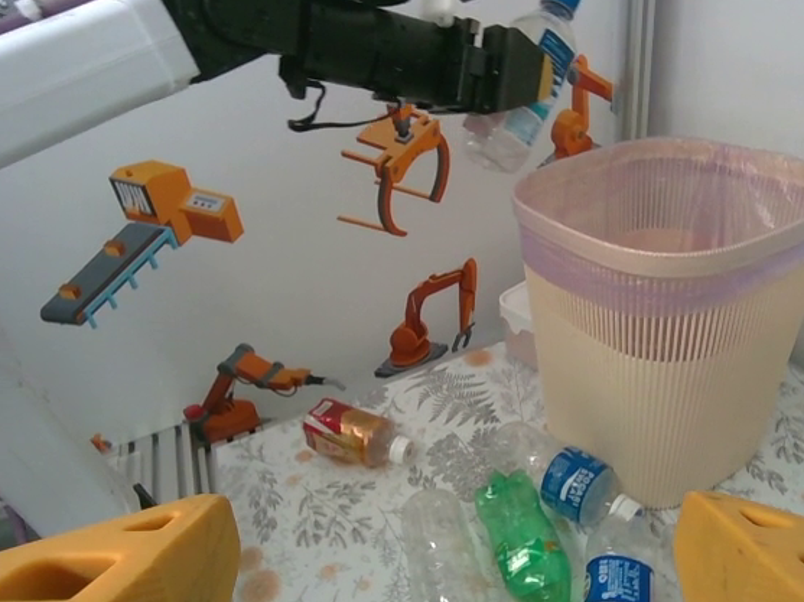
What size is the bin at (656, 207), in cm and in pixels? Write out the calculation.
Physical size ≈ 34.9 cm
Edges: (592, 453), (699, 140)
Size in pixels = sqrt((699 - 592)^2 + (453 - 140)^2) = 331 px
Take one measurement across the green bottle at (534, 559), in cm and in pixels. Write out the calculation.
Physical size ≈ 5.8 cm
Edges: (501, 573), (562, 549)
Size in pixels = sqrt((562 - 501)^2 + (573 - 549)^2) = 66 px
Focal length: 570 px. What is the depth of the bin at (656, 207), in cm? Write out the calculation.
Distance = focal length * physical size / size in pixels = 570 * 34.9 / 331 = 60.1 cm
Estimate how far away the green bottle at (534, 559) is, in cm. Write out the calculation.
Distance = focal length * physical size / size in pixels = 570 * 5.8 / 66 = 50.1 cm
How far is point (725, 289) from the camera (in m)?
0.411
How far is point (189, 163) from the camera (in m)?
0.643
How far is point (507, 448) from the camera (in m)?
0.637
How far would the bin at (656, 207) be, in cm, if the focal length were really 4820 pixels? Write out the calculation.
Distance = focal length * physical size / size in pixels = 4820 * 34.9 / 331 = 508.2 cm
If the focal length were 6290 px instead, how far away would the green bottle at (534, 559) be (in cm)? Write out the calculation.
Distance = focal length * physical size / size in pixels = 6290 * 5.8 / 66 = 552.8 cm
